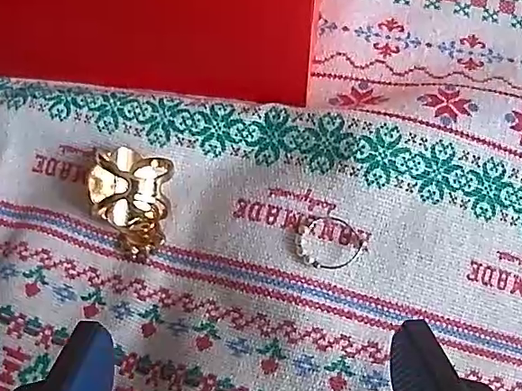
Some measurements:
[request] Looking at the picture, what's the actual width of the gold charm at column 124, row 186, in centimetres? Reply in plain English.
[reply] Maybe 2.5 cm.
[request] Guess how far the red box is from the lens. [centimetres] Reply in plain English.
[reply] It's roughly 15.0 cm from the lens.
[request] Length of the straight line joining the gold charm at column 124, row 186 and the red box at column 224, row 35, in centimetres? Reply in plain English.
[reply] 5.5 cm or so.
